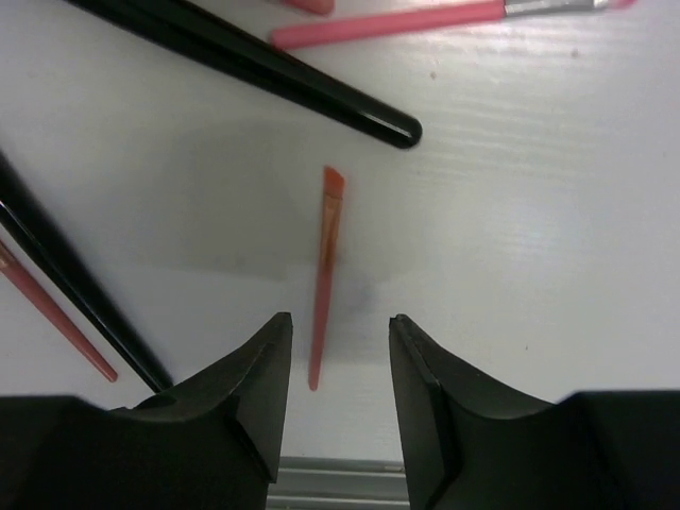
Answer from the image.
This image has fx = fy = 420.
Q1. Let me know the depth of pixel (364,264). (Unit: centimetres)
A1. About 16.1 cm

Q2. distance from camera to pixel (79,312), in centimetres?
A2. About 17.1 cm

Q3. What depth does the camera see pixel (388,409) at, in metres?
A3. About 0.201 m

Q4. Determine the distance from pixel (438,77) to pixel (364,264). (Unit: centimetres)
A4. About 7.0 cm

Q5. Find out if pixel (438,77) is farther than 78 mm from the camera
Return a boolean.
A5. True

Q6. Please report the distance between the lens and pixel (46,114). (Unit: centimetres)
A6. About 13.2 cm

